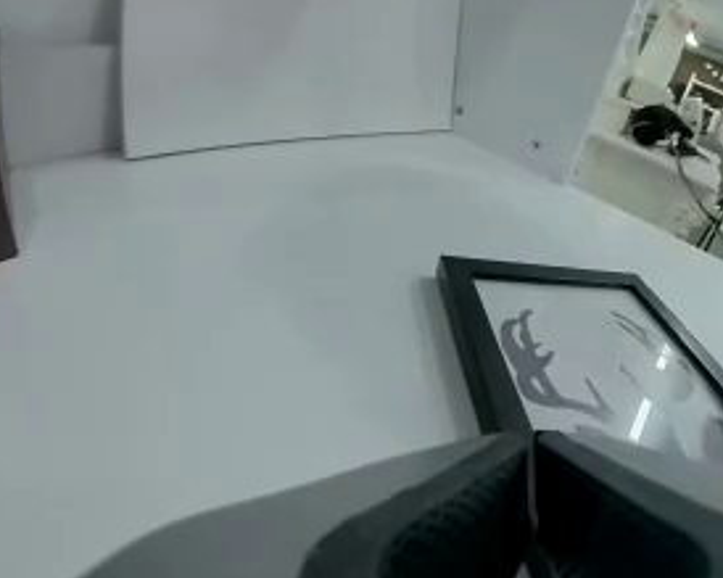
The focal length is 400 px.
Query: I'm trying to figure out if the spot at (463, 101) or the spot at (204, 418) is closer to the camera. Which?
Result: The spot at (204, 418).
Query: Determine whether the spot at (170, 410) is positioned at a distance of less than 0.2 metres from the camera.
Result: Yes.
Query: Please report the distance between the lens and the spot at (473, 286). [m] Round it.
Result: 0.21 metres.
Query: What distance is the spot at (608, 30) from the camera at, in m? Round it.
Result: 0.33 metres.
